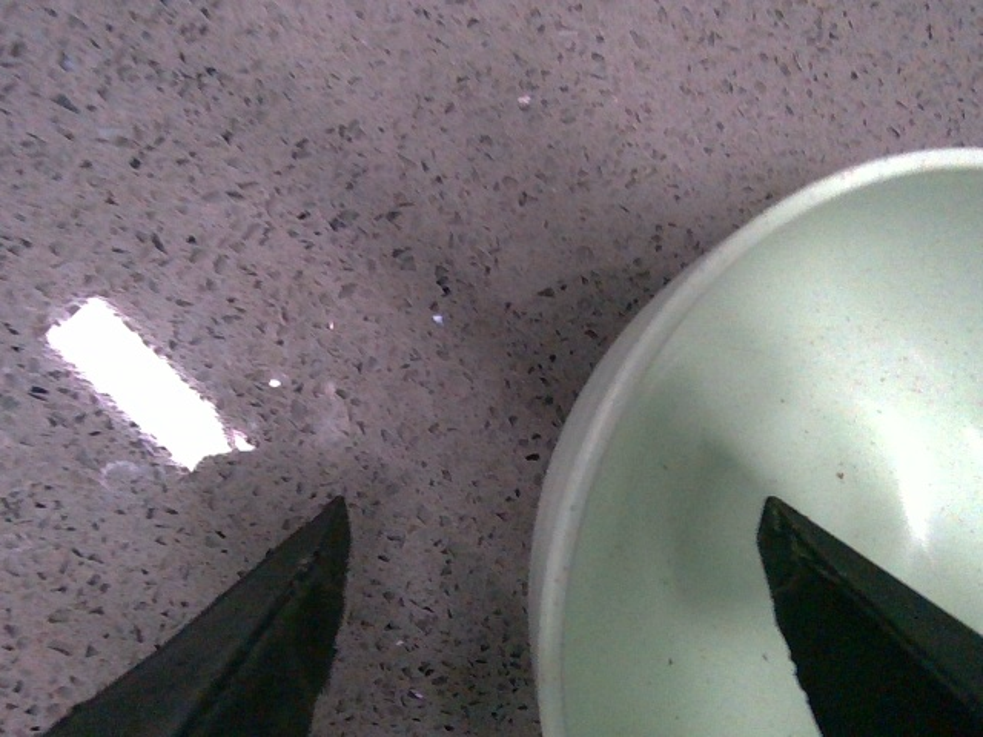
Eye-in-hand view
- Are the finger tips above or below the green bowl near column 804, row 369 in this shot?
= Below
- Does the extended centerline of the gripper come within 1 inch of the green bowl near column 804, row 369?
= Nope
